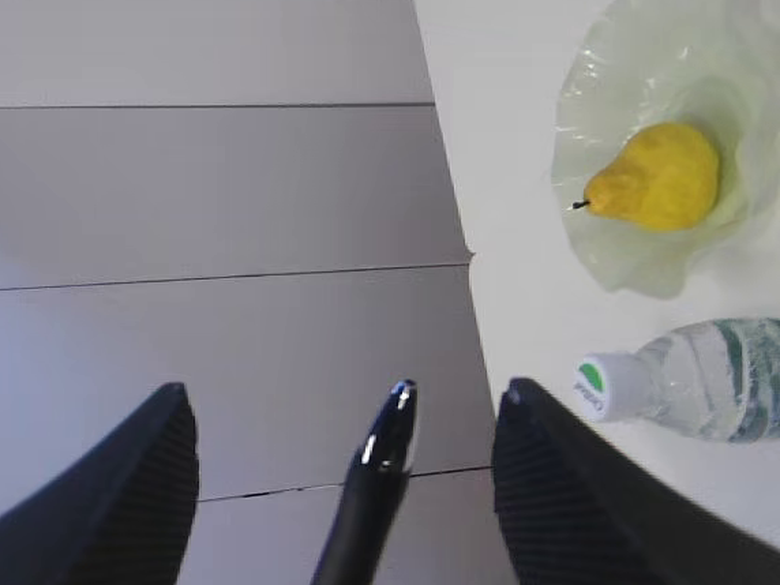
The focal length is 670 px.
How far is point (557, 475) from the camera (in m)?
0.09
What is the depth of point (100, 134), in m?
1.46
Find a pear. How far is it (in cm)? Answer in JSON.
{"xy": [655, 177], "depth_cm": 45.6}
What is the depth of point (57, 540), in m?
0.07
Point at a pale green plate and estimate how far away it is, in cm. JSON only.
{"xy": [618, 266], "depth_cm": 51.4}
